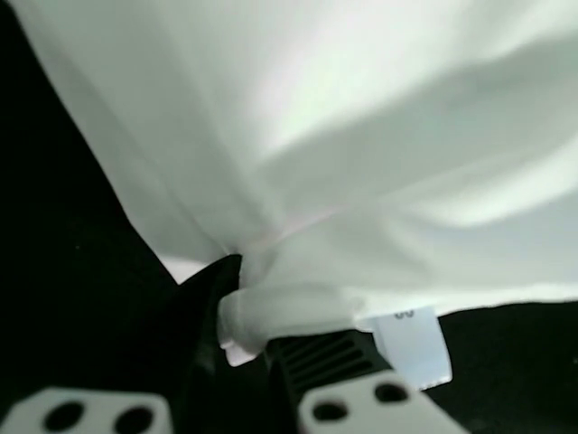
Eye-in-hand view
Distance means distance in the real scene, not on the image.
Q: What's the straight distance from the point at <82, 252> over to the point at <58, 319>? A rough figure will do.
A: ~3 cm
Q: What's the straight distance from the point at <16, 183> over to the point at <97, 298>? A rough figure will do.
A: ~5 cm
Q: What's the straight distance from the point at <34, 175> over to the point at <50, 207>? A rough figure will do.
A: ~1 cm
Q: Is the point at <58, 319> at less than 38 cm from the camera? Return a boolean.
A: True
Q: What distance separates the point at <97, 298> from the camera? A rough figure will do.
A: 15 cm, roughly.
